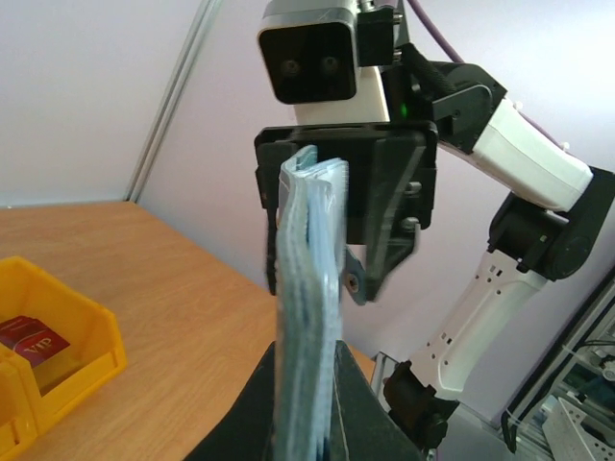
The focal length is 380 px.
lens-to-yellow bin @ 64,388 distance ... 14.1 in.
required lateral move for the red card @ 24,335 ... Left.
L/R of the yellow bin @ 64,388 w.r.t. gripper ... Left.
fingertip plane to the red card @ 24,335 ... 9.3 in.
the yellow bin @ 64,388 up/down offset (gripper frame) ... 8.8 in down.
